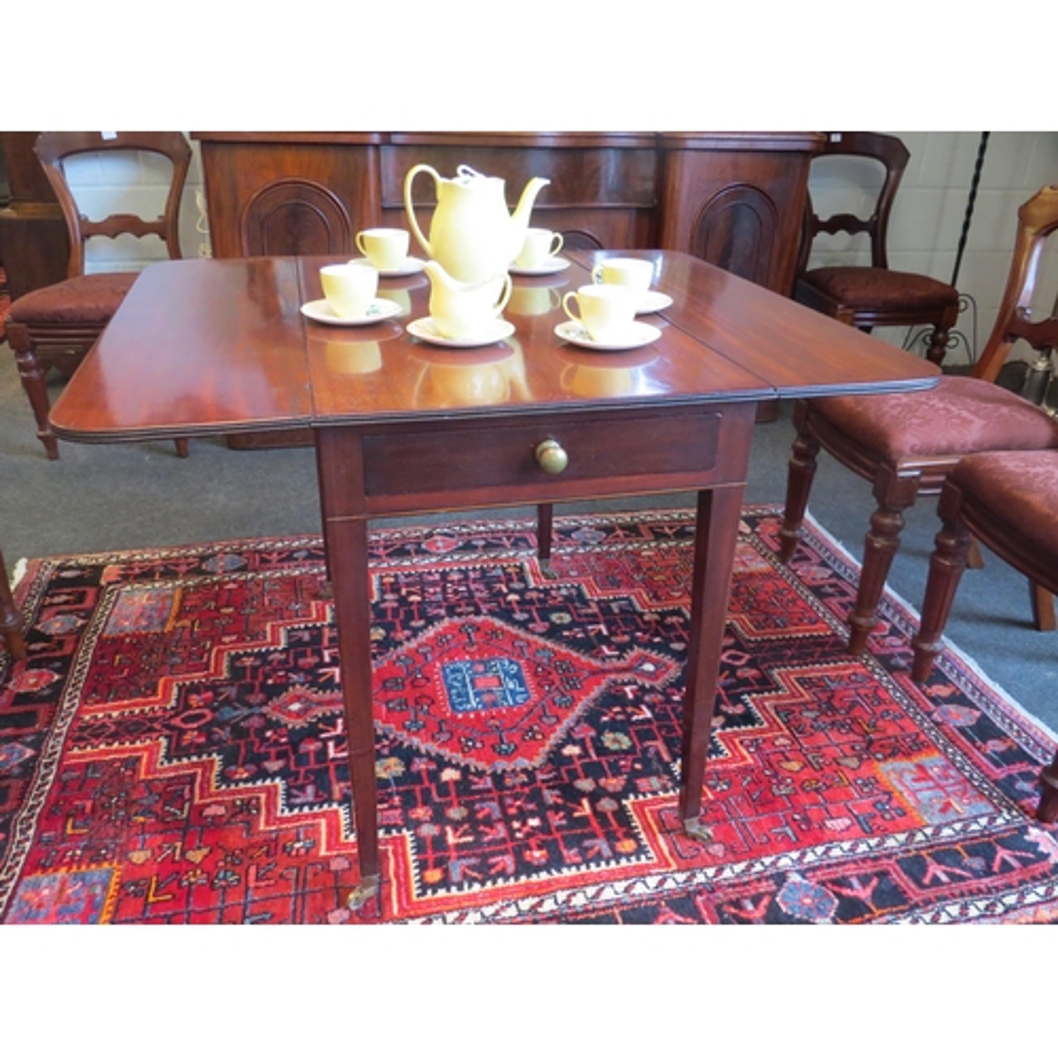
how wide would u say the yellow coffee pot is
Give it in meters. Answer: That'd be about 0.18 metres.
how wide would u say the yellow teacup @ (x=604, y=309) is
Give it in meters. Answer: That'd be about 0.08 metres.
How long is the dark wood furniture leg @ (x=350, y=635), as best you can tell (meters)? Answer: It measures roughly 0.63 metres.
Between the table top and the wooden sideboard @ (x=578, y=195), which is further from where the shot was taken? Answer: the wooden sideboard
If I'm looking through this camera, how far away is the dark wood furniture leg @ (x=350, y=635) (meters)? Answer: It's 1.86 metres away.
